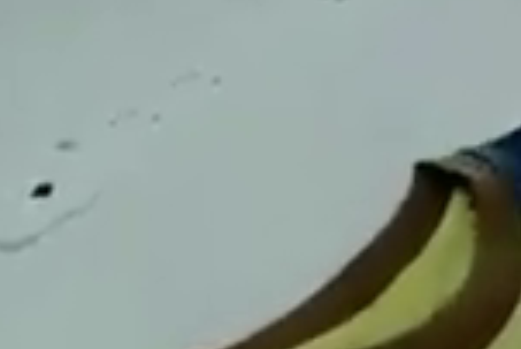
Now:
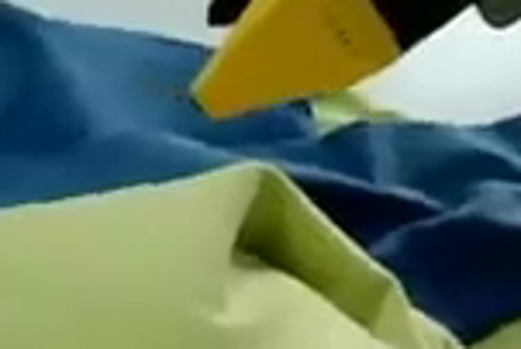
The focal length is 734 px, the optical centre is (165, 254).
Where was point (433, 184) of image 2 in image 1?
out of view
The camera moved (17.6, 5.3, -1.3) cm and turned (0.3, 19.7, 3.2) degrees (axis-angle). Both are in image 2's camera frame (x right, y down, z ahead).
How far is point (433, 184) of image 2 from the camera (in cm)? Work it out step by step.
Same point in image 1: out of view, so can't triangulate
Depth: about 22.2 cm
